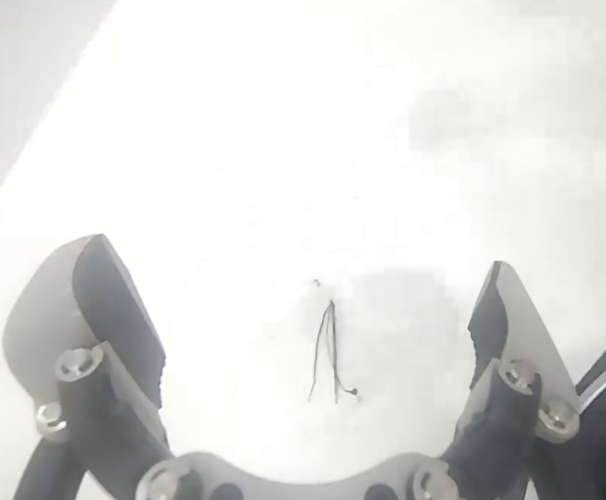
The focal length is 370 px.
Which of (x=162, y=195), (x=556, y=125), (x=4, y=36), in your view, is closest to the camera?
(x=556, y=125)

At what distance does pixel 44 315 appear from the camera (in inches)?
3.29

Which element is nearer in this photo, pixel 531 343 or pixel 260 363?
pixel 531 343

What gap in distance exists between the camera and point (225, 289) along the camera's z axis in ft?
1.169

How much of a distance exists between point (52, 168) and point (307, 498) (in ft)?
1.601

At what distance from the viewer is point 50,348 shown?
81mm

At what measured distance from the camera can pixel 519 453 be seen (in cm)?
6.9

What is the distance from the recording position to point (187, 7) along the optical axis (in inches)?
15.10

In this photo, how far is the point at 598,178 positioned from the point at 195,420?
415 mm

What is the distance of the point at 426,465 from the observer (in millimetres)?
62

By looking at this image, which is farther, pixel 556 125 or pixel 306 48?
pixel 306 48

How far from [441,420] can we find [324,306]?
0.136 metres

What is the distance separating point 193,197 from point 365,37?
0.224 meters

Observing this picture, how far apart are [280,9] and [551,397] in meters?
0.394

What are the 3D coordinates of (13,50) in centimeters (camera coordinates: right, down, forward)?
(-116.1, -79.9, 140.5)

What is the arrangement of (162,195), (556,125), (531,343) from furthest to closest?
(162,195)
(556,125)
(531,343)

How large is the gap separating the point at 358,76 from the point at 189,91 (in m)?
0.176

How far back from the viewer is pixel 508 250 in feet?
0.952

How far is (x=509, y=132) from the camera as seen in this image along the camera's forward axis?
0.293 meters

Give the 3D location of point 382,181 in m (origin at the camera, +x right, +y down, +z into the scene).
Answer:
(0.070, -0.061, 0.320)

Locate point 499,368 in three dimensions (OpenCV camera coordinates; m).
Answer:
(0.044, 0.026, 0.080)

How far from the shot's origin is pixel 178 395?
0.365 metres

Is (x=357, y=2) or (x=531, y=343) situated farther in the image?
(x=357, y=2)
